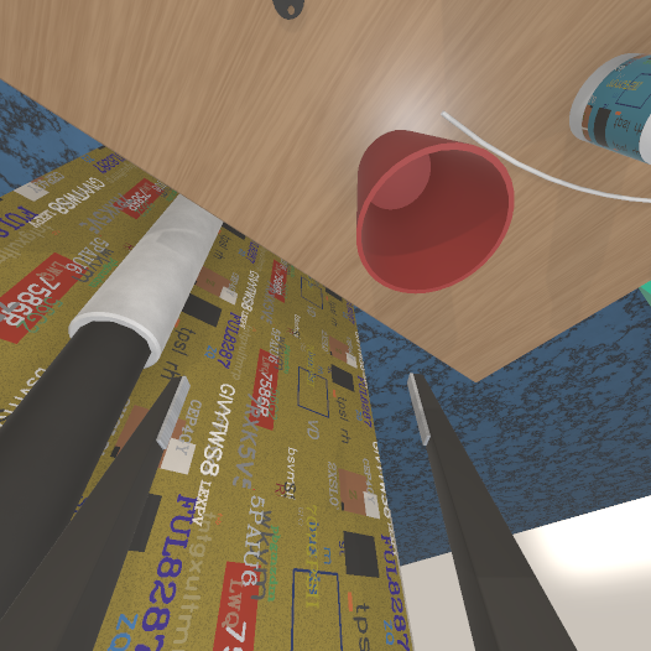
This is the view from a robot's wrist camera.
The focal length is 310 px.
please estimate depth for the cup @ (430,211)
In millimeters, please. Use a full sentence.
The cup @ (430,211) has a depth from the camera of 246 mm.
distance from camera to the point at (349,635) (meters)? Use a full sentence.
The distance between the lens and the point at (349,635) is 0.333 m.
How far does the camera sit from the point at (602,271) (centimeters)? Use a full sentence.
The point at (602,271) lies at roughly 32.8 cm from the camera.
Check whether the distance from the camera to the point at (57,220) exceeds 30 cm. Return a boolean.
True
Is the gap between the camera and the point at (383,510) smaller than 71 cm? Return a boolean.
True
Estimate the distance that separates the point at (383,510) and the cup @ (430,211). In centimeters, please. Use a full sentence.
Measured point to point, the point at (383,510) and the cup @ (430,211) are 43.7 cm apart.
